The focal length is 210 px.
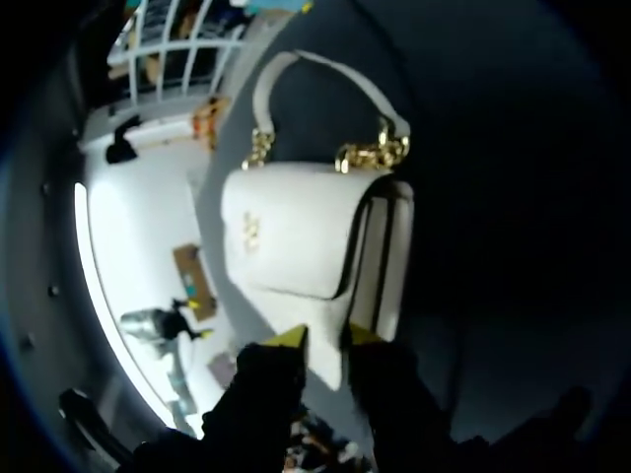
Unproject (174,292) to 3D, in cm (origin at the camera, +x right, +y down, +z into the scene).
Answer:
(-191.8, 60.1, 211.7)

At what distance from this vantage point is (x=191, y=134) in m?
2.35

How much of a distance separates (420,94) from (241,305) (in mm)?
634

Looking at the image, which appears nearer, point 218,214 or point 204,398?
point 218,214

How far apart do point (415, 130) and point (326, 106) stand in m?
0.08

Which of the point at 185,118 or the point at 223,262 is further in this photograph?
the point at 185,118

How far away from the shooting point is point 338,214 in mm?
98

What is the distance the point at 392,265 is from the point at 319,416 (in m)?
0.47

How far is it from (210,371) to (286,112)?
338.5 cm

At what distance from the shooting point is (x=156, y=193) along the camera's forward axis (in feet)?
6.67

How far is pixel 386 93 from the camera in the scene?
9.9 centimetres

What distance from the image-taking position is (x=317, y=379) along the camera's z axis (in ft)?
0.96

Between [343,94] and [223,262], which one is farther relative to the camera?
[223,262]

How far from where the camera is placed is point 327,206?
0.10 metres

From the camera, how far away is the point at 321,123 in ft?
0.48

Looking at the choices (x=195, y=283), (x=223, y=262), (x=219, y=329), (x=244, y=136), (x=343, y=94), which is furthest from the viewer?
(x=219, y=329)

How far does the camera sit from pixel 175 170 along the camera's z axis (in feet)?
7.27

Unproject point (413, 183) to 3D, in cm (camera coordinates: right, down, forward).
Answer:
(5.0, -3.4, 10.7)

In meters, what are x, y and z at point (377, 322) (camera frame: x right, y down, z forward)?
(0.032, 0.048, 0.120)

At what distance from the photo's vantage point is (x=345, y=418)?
26.7 centimetres

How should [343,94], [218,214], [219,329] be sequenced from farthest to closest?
[219,329] > [218,214] > [343,94]

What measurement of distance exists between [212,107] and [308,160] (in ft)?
10.77

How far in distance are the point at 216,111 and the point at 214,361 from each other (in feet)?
12.27
